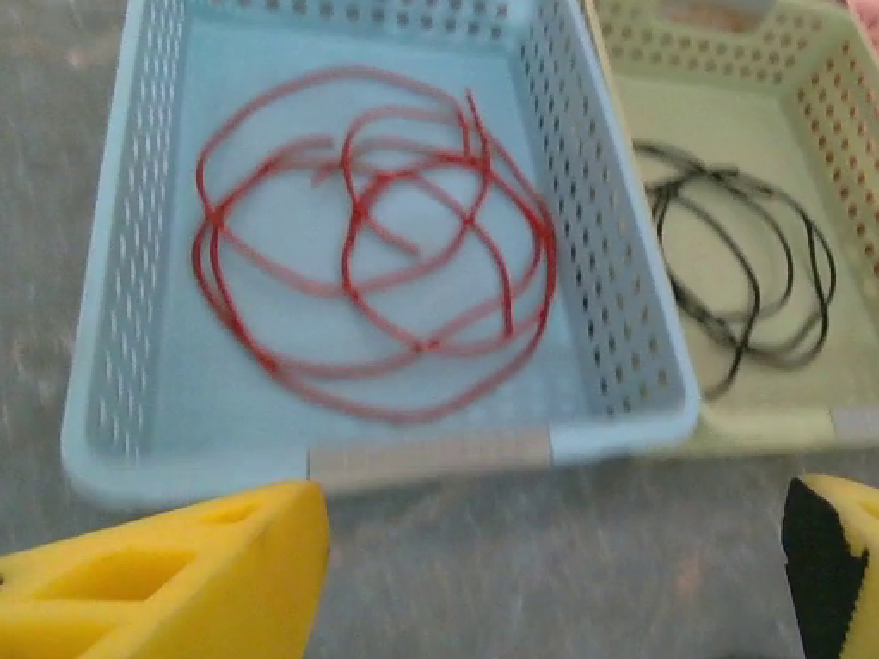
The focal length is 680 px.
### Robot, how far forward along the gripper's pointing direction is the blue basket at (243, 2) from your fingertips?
33.0 cm

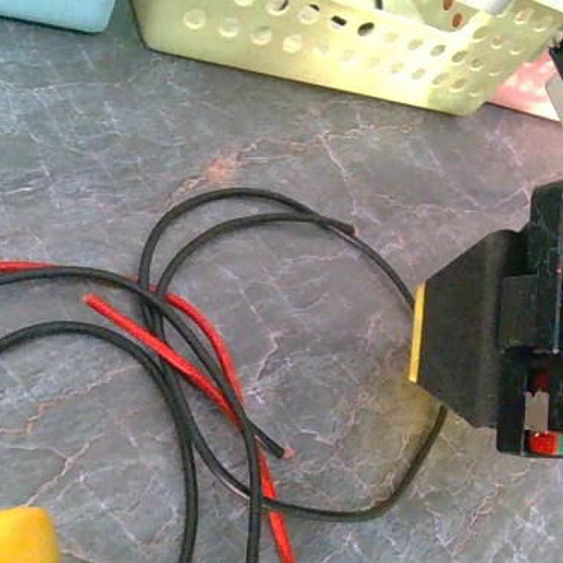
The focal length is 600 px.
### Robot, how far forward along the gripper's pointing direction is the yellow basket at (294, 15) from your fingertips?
20.0 cm

